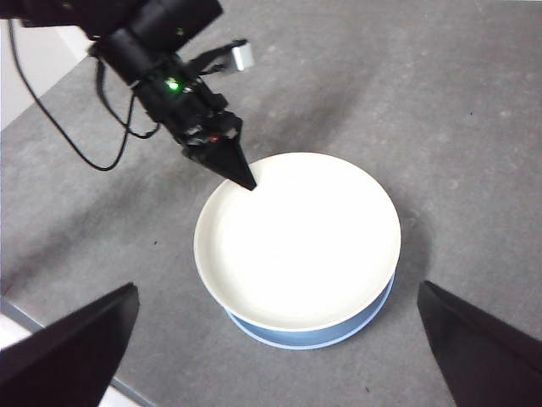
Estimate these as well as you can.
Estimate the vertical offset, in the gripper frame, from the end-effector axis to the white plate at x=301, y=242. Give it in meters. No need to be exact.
down 0.11
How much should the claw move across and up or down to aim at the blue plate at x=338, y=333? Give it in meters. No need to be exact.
right 0.06, down 0.17
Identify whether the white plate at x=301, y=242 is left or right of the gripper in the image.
right
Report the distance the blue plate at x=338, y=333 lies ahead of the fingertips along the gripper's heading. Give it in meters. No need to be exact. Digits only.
0.18
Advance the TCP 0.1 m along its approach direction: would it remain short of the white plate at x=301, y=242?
yep
